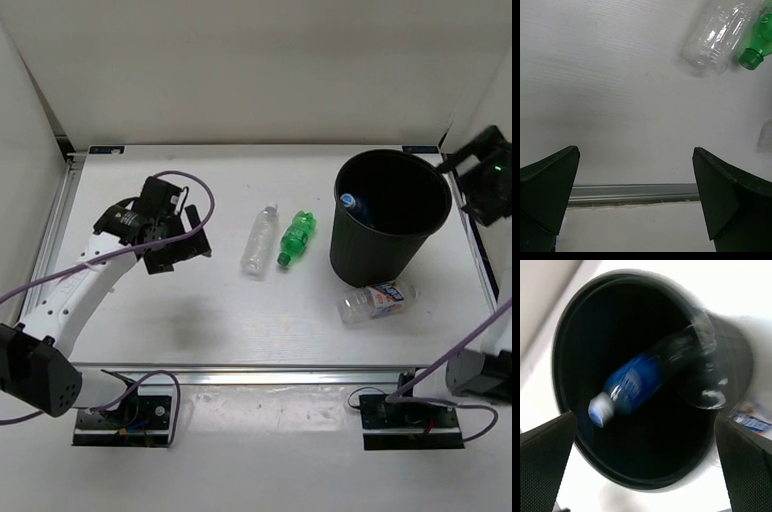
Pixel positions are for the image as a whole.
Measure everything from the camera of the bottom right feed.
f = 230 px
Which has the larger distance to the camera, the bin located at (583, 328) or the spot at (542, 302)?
The spot at (542, 302)
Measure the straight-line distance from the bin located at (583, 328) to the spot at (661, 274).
Approx. 26.8cm
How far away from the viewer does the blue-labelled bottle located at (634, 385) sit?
Approx. 31.8cm
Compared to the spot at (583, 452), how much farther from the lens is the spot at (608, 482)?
Approx. 39.8cm
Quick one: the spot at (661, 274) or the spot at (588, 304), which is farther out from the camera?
The spot at (661, 274)
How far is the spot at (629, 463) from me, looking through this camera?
Approx. 30.0cm
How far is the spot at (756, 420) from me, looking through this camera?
Approx. 37.0cm
